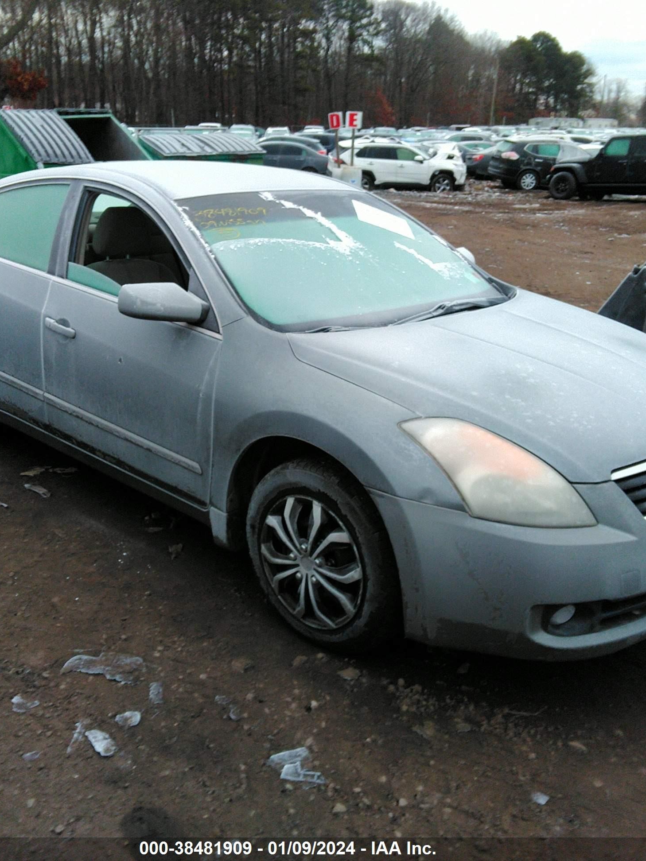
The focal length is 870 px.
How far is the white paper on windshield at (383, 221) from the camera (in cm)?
412.5
